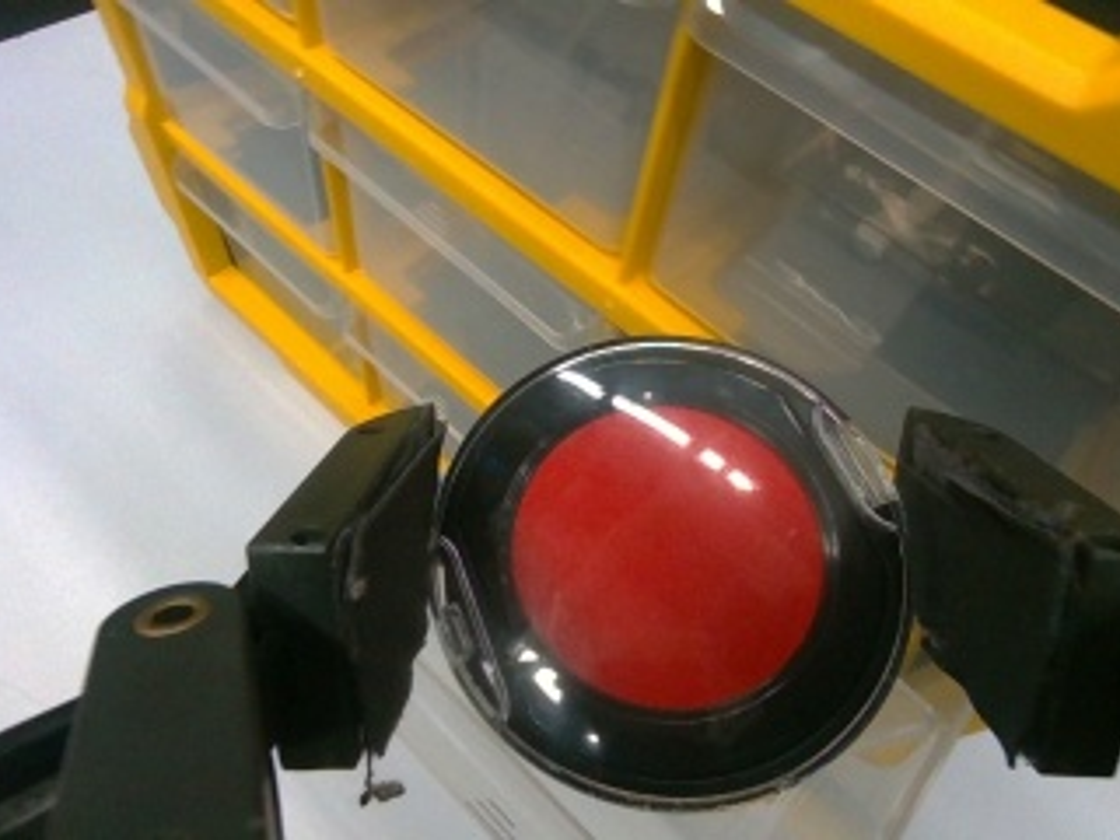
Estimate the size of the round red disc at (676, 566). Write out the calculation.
Real size ~ 3.5 cm
Edge pixels: (557, 447), (780, 669)
Size in the image = sqrt((780 - 557)**2 + (669 - 447)**2) = 315 px
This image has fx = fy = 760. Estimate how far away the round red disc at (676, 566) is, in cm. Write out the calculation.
Depth = focal length * real size / size in the image = 760 * 3.5 / 315 = 8.4 cm
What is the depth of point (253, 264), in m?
0.394
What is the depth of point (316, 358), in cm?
39.0
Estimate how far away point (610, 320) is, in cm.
19.6
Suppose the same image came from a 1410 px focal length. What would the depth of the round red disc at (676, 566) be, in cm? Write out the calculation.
Depth = focal length * real size / size in the image = 1410 * 3.5 / 315 = 15.7 cm
